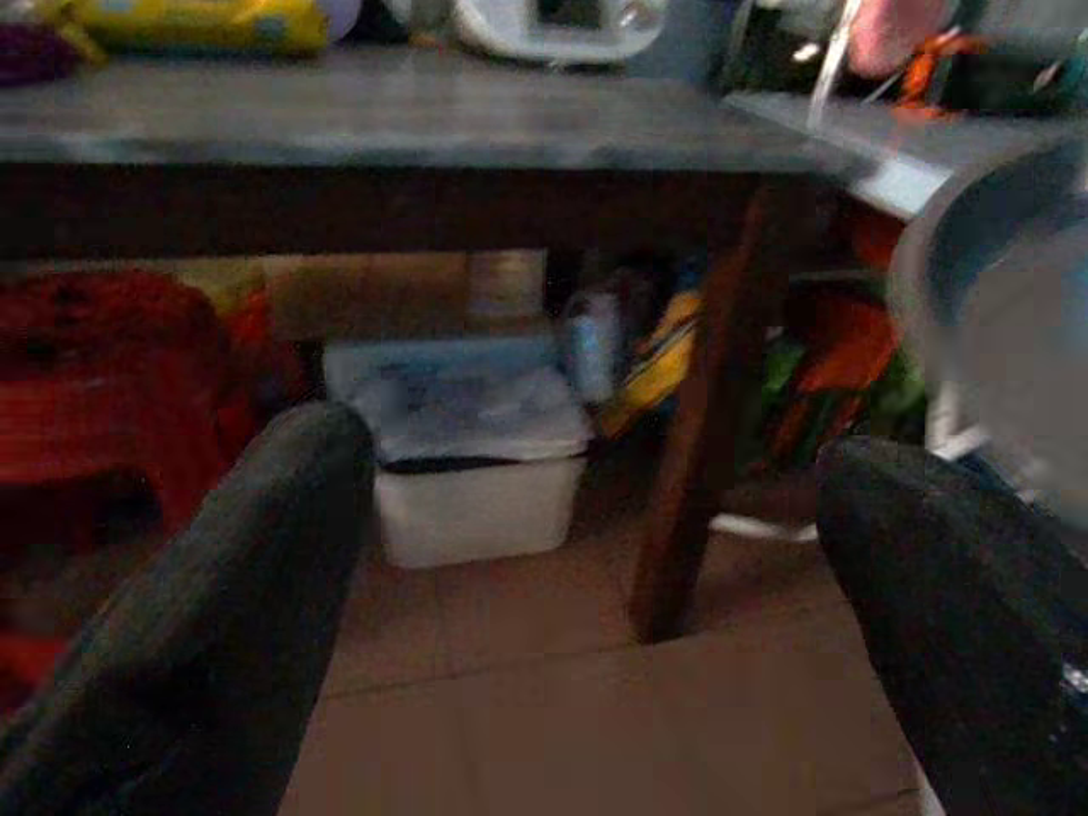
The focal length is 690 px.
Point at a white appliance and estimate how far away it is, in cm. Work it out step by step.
Position in the image: (568, 33)
Endpoints: (456, 32), (660, 32)
Size in the image = 660 − 456 = 204 px
Physical size ≈ 26.1 cm
Depth = focal length × physical size / size in the image = 690 × 26.1 / 204 = 88.3 cm
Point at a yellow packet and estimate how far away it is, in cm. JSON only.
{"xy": [269, 26], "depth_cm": 72.6}
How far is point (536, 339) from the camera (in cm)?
113.8
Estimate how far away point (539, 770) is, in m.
0.845
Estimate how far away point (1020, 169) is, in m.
0.203
